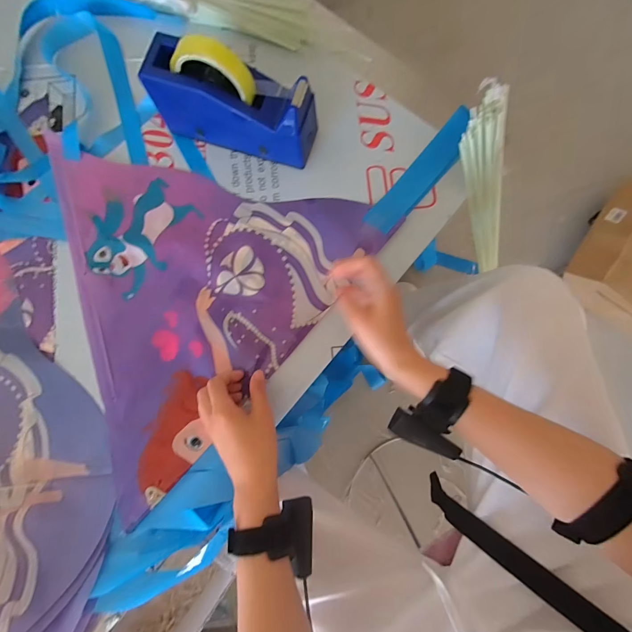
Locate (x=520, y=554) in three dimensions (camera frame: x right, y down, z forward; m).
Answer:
(0.207, 0.241, 0.332)

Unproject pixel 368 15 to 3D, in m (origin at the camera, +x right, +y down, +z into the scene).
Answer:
(0.173, -0.992, 1.085)

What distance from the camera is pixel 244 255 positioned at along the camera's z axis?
44.9 cm

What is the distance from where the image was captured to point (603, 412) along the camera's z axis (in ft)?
1.182

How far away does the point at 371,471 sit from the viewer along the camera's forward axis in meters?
0.833

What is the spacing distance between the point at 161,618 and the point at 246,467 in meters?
0.356

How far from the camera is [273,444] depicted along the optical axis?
35.4cm

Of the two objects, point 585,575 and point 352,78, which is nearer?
point 585,575

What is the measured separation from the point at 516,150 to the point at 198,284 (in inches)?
37.04

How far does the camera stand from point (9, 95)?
1.593 ft

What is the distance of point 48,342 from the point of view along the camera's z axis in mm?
441

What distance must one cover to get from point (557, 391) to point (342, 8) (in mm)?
1342

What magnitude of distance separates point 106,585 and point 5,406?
0.258 meters

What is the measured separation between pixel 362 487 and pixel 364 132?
78.7 centimetres

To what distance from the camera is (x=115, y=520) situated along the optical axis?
1.317 feet

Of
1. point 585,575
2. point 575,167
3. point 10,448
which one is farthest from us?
point 575,167

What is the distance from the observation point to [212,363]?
1.405ft

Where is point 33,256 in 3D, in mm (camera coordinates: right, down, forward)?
(-393, -83, 456)

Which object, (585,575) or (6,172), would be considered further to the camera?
(6,172)

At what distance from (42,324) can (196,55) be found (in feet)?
1.281

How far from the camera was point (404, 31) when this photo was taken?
3.501 ft

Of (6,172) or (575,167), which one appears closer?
(6,172)

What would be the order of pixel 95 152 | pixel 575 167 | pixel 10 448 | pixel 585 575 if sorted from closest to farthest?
1. pixel 585 575
2. pixel 10 448
3. pixel 95 152
4. pixel 575 167
